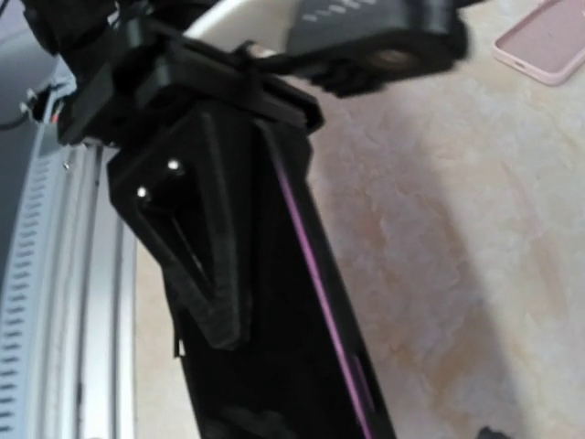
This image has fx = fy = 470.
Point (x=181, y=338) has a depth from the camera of 17.2 centimetres.
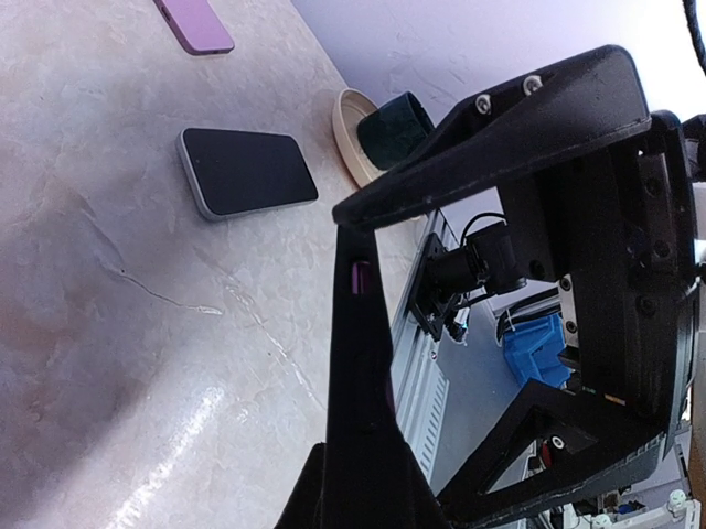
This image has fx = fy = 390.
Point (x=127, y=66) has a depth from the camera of 22.4 centimetres.
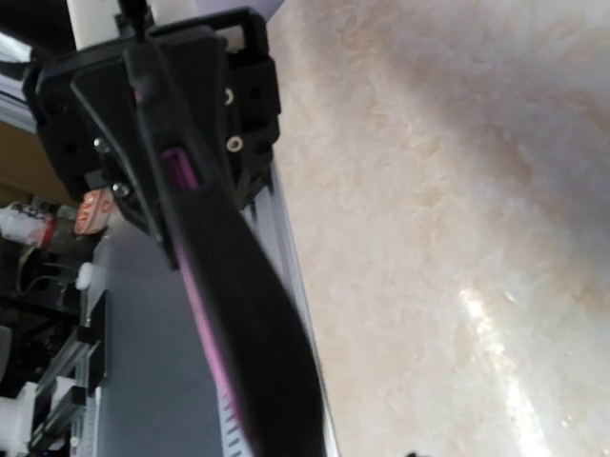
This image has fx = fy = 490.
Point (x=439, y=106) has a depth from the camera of 32.5 centimetres.
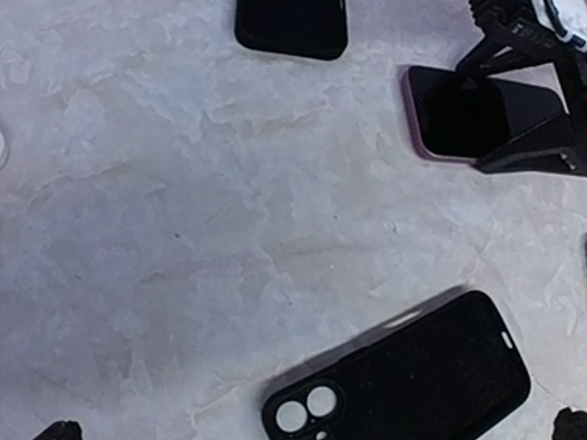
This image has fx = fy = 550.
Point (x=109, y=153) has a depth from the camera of 29.1 centimetres.
